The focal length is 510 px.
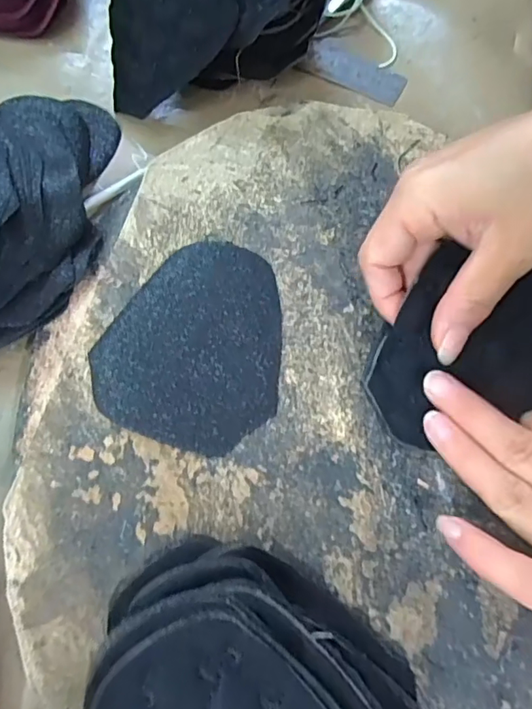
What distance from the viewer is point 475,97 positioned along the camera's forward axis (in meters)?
0.32

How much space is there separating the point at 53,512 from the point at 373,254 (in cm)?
18.4

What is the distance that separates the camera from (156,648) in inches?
6.20

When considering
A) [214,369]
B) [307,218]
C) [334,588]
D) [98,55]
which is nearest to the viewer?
[334,588]

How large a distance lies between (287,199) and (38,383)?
163 millimetres

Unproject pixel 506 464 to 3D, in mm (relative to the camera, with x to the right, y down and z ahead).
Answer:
(100, 45, 220)

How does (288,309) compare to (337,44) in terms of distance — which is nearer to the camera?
(288,309)

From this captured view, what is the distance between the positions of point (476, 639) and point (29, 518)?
0.19 meters

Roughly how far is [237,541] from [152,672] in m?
0.07

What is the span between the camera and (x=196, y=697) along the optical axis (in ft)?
0.51

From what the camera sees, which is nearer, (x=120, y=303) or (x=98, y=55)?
(x=120, y=303)

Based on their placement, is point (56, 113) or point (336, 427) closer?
point (336, 427)

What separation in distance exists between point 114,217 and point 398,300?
0.516 feet

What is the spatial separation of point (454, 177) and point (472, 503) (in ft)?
0.46

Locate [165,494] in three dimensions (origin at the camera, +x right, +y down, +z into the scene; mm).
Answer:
(-45, 62, 232)

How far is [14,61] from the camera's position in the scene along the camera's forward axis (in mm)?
315

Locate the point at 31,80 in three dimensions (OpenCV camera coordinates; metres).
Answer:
(-0.153, -0.178, 0.314)

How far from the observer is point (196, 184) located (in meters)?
0.28

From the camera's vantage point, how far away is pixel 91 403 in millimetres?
242

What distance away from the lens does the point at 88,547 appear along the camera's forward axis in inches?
8.82

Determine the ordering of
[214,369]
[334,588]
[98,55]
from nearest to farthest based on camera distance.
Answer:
[334,588], [214,369], [98,55]

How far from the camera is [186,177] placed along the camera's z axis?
28.2 cm

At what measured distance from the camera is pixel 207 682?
158mm
